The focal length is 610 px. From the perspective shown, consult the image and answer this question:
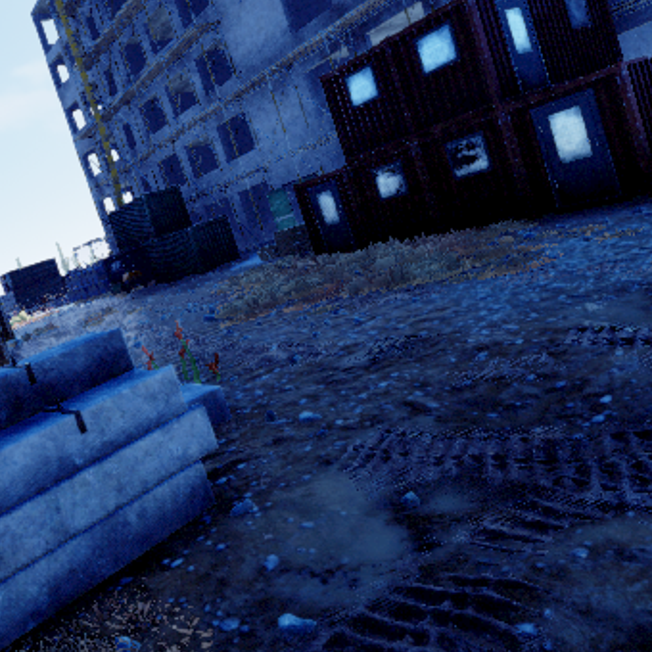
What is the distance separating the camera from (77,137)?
144 ft

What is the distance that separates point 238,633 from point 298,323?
25.9 feet

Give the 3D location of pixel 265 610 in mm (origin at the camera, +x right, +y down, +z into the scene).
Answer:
(-368, 1571, 3535)

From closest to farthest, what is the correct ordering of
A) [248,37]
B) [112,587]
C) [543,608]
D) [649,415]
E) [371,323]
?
[543,608]
[112,587]
[649,415]
[371,323]
[248,37]

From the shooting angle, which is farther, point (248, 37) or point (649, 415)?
point (248, 37)

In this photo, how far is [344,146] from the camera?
58.2ft

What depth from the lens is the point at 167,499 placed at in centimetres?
459

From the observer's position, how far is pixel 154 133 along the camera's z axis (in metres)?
40.7

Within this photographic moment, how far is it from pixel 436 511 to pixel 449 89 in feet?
42.1

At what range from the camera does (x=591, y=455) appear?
4288 mm

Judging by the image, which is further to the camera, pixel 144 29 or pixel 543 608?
pixel 144 29

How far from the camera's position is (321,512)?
4.39m

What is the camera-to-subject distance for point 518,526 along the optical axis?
12.4 feet

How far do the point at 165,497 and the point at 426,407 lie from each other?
249 centimetres

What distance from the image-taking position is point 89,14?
4002cm

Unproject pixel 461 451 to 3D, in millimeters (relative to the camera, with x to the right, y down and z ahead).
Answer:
(919, 886, 4787)

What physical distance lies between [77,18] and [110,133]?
29.2ft

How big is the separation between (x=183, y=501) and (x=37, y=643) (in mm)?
1413

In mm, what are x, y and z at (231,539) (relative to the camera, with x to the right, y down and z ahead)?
(-671, 1430, 4208)

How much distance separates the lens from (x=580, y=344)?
247 inches

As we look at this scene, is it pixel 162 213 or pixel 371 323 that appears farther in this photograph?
pixel 162 213

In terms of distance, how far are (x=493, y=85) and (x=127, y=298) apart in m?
25.3

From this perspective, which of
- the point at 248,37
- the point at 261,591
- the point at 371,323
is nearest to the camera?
the point at 261,591
